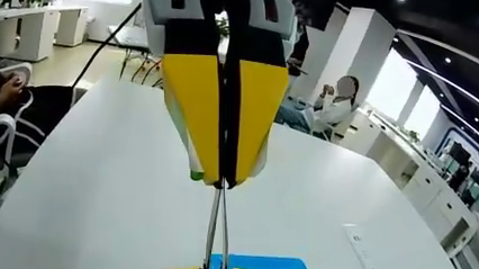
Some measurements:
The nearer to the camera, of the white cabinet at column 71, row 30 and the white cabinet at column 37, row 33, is the white cabinet at column 37, row 33.
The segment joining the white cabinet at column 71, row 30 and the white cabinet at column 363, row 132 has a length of 4.60 meters.
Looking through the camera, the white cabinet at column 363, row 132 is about 2.73 meters away.
